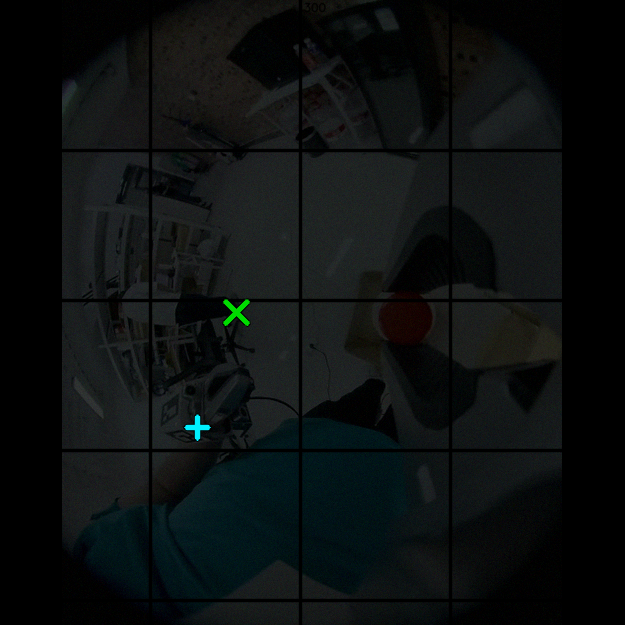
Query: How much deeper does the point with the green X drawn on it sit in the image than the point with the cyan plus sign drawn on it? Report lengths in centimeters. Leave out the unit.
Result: 165
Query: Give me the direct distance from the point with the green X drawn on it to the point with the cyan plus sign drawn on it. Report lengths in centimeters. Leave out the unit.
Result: 185
